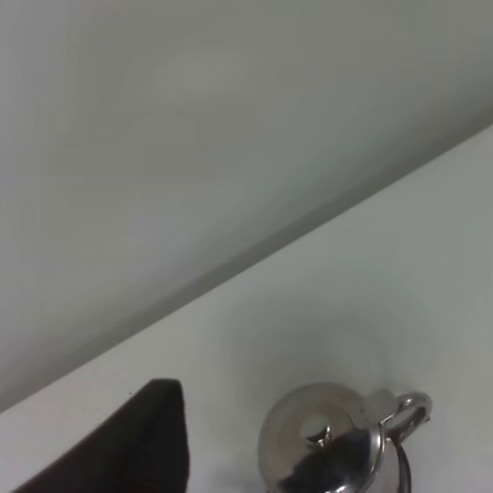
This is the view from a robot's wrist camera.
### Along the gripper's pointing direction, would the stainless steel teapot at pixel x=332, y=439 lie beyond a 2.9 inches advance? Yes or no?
Yes.

